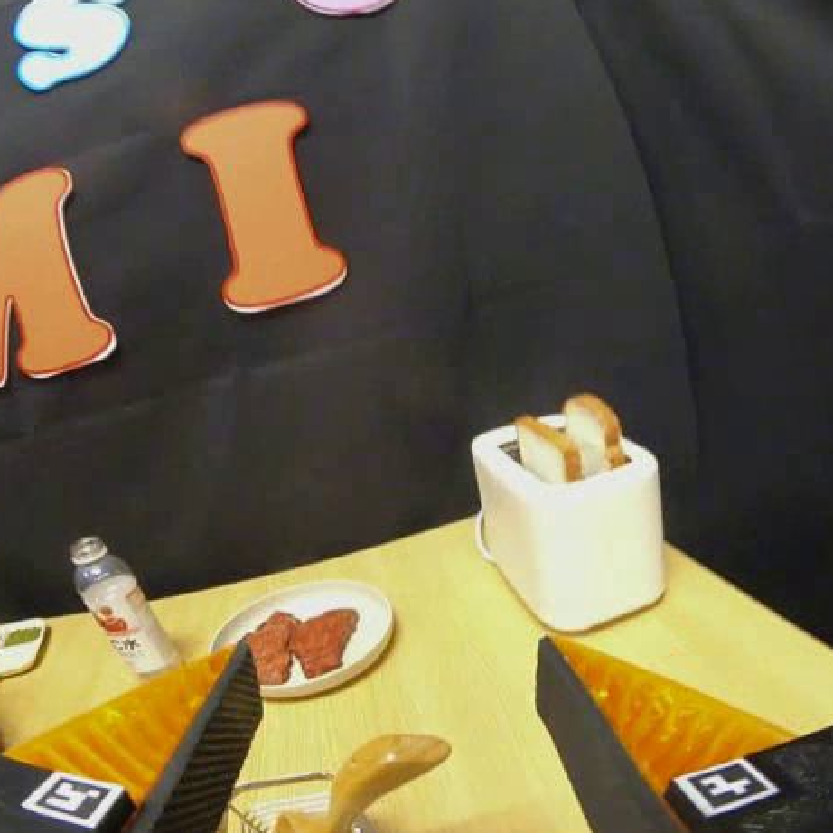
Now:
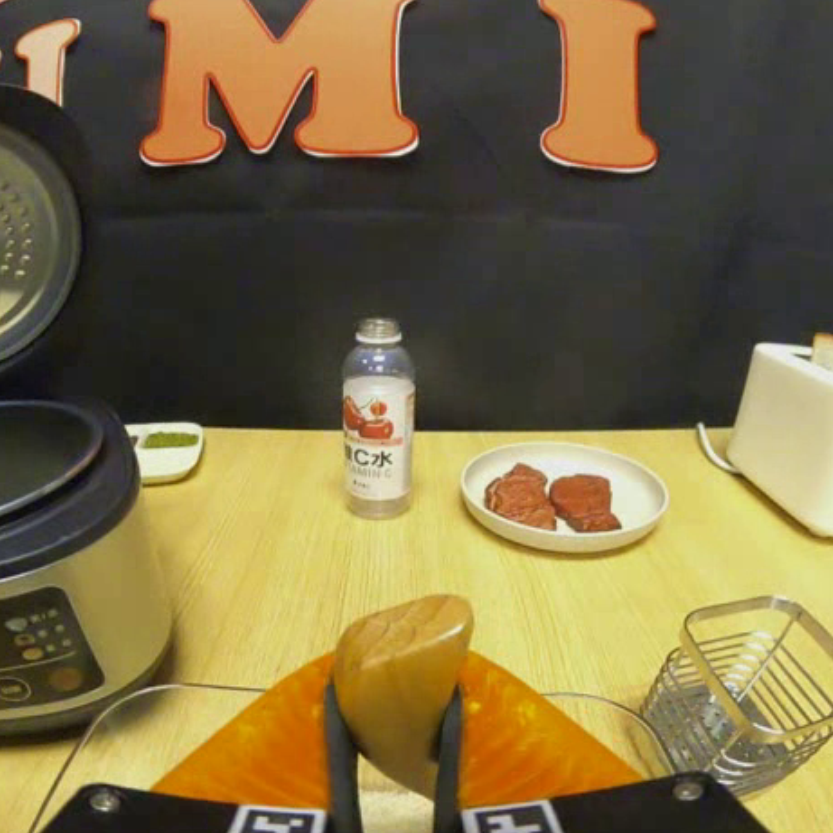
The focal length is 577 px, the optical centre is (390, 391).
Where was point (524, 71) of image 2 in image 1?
[187, 227]
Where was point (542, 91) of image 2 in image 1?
[211, 242]
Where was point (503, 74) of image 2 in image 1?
[169, 239]
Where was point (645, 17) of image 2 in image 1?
[295, 114]
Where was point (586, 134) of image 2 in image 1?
[265, 271]
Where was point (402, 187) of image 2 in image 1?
[121, 381]
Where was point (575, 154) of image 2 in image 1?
[260, 297]
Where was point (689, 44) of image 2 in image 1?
[350, 123]
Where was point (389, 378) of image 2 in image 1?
[111, 582]
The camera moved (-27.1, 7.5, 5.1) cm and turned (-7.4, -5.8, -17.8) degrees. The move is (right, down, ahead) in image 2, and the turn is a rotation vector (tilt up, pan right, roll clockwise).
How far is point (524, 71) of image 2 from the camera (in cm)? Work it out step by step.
Match in image 1: (187, 227)
Lens distortion: too large to triangulate
Depth ≈ 61.3 cm
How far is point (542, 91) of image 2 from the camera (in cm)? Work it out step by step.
Match in image 1: (211, 242)
Lens distortion: too large to triangulate
Depth ≈ 62.2 cm
